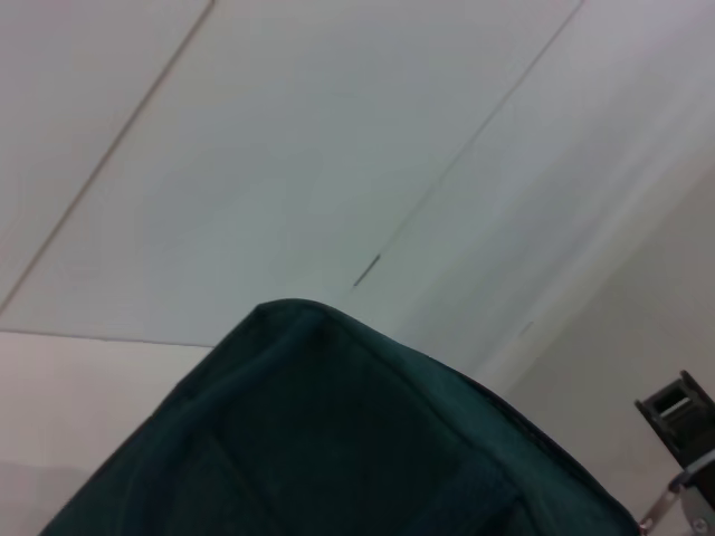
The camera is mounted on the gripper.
Q: Measure the surface at column 351, row 292 to the surface at column 325, row 44, straight line. Measure in inches. Format: JSON
A: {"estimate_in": 13.3}
Q: How much distance separates the camera from the surface at column 222, row 68 (inches)? Format: JSON
A: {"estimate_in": 16.9}
Q: i need the depth for the surface at column 141, row 147
Measure in inches. Format: JSON
A: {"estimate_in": 16.8}
Q: Estimate the camera's range to the surface at column 351, row 292. Measure in inches. Format: JSON
A: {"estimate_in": 30.1}
Q: Check which of the surface at column 644, row 106 and the surface at column 665, row 478 is farther from the camera. Format: JSON
A: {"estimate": "surface at column 665, row 478"}
Q: Say which is nearer to the lens: the surface at column 620, row 133 or the surface at column 325, row 44. Format: JSON
A: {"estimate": "surface at column 325, row 44"}
Q: In three-dimensional space, how far apart are the surface at column 222, row 68 and the surface at column 141, row 147 (inches)? Format: JSON
A: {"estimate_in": 2.8}
